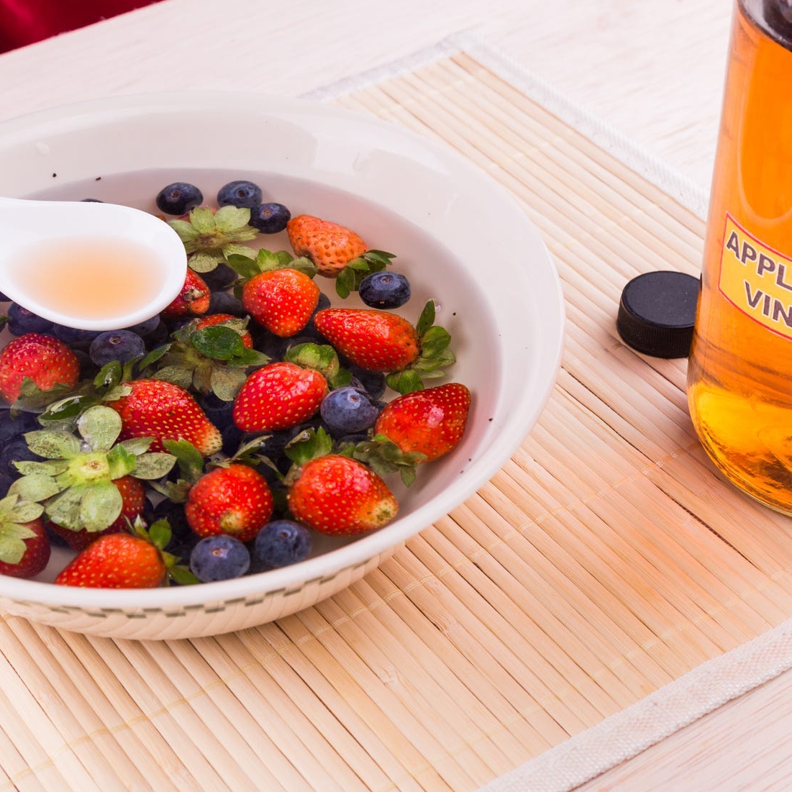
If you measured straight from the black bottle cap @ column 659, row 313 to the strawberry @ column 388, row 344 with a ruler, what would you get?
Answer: About 9.4 centimetres.
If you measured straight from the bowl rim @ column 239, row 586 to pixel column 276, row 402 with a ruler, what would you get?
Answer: About 8.1 centimetres.
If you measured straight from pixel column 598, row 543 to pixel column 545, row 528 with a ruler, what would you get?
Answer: About 1.6 centimetres.
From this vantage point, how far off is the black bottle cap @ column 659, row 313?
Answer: Roughly 55.7 centimetres from the viewpoint.
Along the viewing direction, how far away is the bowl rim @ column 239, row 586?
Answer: Somewhere near 43.5 centimetres.
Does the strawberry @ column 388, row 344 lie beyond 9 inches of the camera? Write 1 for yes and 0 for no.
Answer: 1
